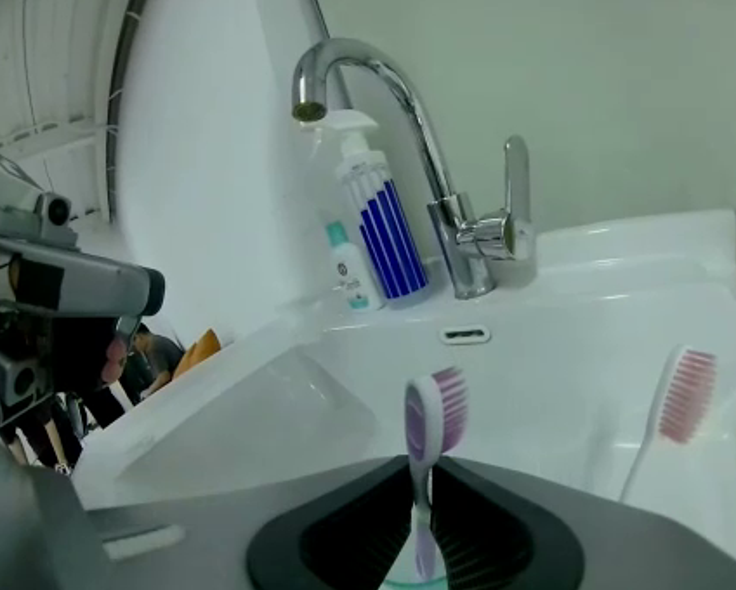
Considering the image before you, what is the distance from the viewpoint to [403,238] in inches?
11.95

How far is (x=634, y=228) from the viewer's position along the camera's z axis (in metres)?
0.181

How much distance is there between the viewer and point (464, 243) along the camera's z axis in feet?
0.807

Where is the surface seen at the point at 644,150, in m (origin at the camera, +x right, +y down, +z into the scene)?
(0.410, -0.255, 0.251)

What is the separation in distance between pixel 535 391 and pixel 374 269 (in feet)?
0.752

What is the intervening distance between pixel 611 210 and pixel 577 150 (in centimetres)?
11.7

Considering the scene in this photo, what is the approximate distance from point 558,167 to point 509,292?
297 mm

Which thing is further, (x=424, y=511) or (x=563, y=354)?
(x=563, y=354)

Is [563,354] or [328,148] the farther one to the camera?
[328,148]

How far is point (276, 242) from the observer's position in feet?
1.962

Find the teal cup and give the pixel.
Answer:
[415,585]

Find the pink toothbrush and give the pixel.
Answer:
[676,401]

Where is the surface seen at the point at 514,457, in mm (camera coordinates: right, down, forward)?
(140, 160, 200)

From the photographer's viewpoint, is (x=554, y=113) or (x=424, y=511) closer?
(x=424, y=511)

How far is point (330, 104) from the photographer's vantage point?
523 millimetres

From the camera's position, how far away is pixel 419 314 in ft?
0.944

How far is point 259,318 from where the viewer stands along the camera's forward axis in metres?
0.782

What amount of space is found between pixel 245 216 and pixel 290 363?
1.381 feet

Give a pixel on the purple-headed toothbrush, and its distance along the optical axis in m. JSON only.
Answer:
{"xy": [433, 415], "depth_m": 0.094}

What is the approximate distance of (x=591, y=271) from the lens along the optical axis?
20.2 cm
